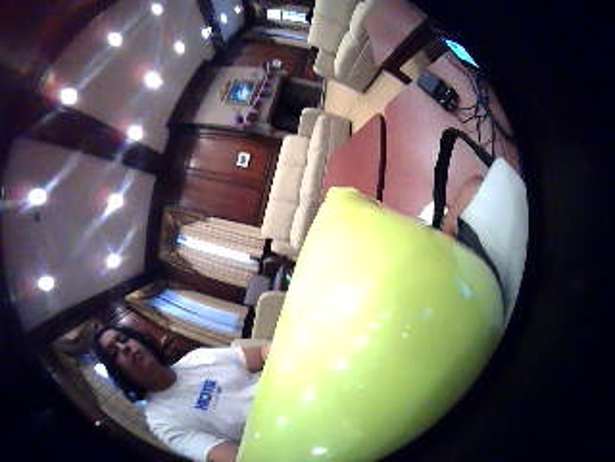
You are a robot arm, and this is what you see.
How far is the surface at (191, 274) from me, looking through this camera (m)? 3.8 m
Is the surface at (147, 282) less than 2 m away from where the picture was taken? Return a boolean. false
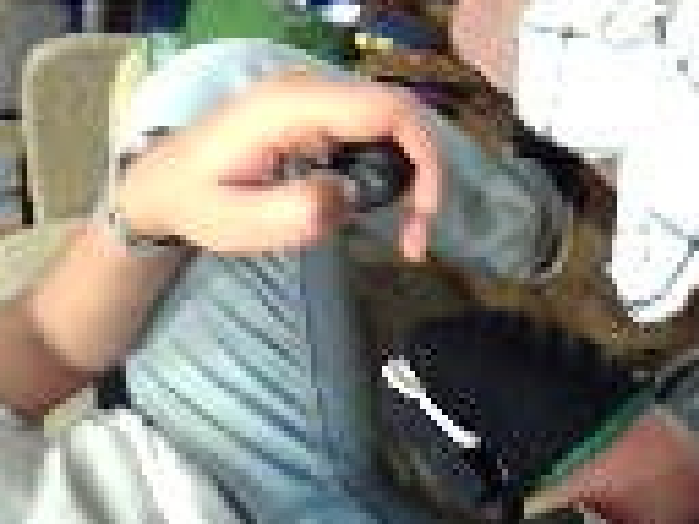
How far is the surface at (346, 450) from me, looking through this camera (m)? 0.4 m
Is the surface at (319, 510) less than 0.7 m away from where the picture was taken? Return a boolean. true
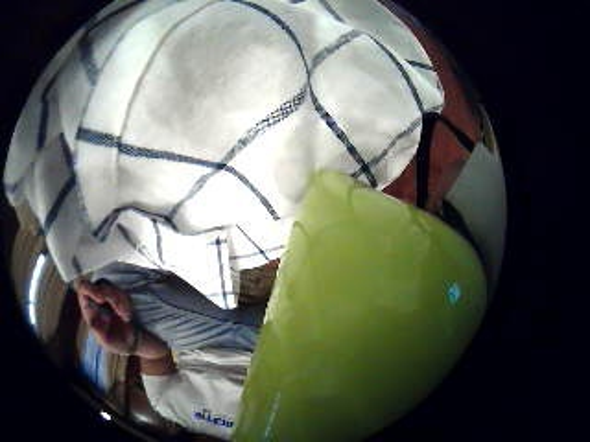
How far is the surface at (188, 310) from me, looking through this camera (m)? 0.3 m
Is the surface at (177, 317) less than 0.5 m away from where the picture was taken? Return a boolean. true
